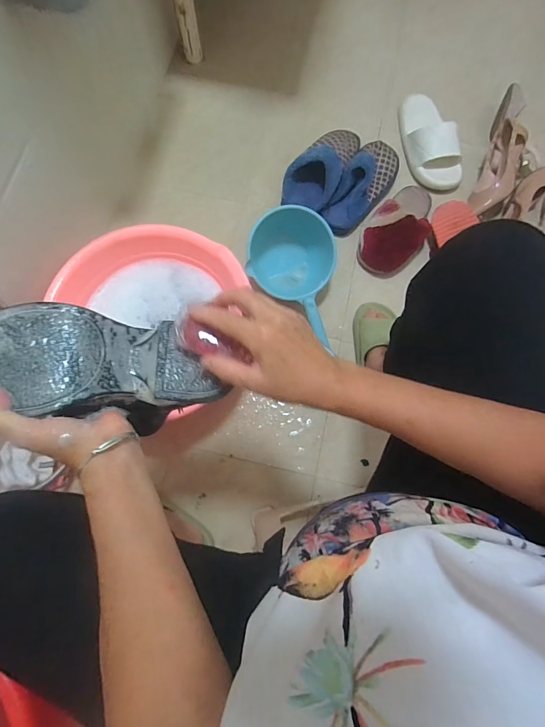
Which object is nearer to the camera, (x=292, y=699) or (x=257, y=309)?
(x=292, y=699)

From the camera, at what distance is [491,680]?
154 millimetres

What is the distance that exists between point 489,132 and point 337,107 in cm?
40.3

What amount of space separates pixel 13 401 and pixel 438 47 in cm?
137.9

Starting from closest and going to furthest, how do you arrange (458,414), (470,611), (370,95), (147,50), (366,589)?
(470,611), (366,589), (458,414), (147,50), (370,95)

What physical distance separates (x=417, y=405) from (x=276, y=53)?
1184mm

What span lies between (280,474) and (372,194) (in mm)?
696

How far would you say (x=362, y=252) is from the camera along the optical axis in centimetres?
87.8

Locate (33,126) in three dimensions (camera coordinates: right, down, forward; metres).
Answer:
(-0.402, -0.398, 0.620)

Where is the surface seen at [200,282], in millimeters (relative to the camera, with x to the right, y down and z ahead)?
(-147, -164, 750)

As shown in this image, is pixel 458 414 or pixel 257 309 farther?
pixel 257 309

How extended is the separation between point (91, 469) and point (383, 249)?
0.78 metres

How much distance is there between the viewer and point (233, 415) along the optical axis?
0.78m

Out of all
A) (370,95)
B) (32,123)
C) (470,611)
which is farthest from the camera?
(370,95)

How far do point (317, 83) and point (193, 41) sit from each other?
1.149 ft

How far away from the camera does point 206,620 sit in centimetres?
30.1

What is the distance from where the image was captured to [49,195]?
2.217 feet

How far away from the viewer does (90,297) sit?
0.72 meters

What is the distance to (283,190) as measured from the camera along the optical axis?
901 millimetres

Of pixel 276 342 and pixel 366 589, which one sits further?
pixel 276 342

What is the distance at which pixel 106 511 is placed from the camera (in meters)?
0.30

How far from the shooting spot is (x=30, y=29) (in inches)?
22.36

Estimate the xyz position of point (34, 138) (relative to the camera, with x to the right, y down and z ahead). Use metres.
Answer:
(-0.404, -0.382, 0.627)
